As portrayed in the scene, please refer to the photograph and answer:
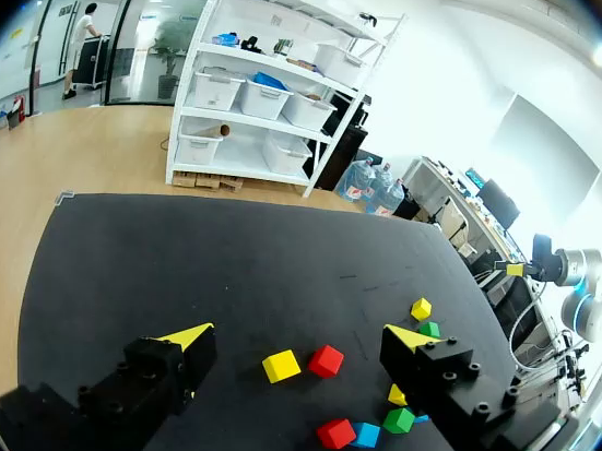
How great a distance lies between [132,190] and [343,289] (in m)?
1.56

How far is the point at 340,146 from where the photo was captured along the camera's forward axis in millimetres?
1864

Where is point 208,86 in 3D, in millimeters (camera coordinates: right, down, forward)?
(-522, -808, 1069)

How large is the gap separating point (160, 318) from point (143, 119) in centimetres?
272.8

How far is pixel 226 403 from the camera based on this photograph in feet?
0.60

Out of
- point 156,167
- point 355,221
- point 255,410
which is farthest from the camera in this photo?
point 156,167

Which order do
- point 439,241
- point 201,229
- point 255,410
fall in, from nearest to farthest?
point 255,410
point 201,229
point 439,241

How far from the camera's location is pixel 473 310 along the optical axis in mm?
525

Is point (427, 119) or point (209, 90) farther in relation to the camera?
point (427, 119)

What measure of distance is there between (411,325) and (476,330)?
31.7cm

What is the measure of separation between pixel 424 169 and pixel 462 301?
2.83m

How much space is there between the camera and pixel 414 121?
2398mm

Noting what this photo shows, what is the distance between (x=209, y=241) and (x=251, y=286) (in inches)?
3.85

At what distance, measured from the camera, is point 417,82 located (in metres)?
2.02

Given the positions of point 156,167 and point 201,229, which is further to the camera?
point 156,167

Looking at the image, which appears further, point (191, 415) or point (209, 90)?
point (209, 90)

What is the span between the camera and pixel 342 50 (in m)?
1.13

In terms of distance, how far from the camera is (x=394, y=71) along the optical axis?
6.228 ft

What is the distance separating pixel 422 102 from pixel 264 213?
277.4cm

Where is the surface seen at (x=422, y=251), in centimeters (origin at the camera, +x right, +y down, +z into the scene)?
(36.4, 7.3, 61.9)

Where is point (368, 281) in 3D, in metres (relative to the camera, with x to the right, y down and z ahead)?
(0.132, 0.107, 0.425)

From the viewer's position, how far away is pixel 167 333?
0.21 m

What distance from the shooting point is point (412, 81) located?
2.00 m
